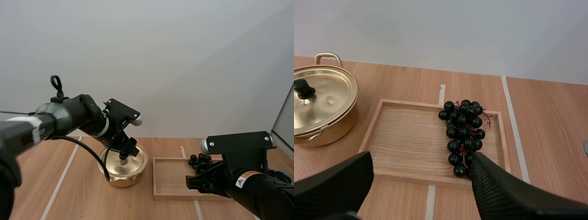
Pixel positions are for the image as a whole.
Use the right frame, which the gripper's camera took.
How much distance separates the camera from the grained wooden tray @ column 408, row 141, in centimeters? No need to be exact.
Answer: 34
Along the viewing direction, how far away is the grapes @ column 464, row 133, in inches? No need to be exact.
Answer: 12
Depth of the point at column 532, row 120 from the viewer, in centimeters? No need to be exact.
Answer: 40
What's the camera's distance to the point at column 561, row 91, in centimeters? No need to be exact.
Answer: 46
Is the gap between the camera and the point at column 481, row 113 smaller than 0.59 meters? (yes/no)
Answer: yes
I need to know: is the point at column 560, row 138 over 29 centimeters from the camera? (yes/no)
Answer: yes
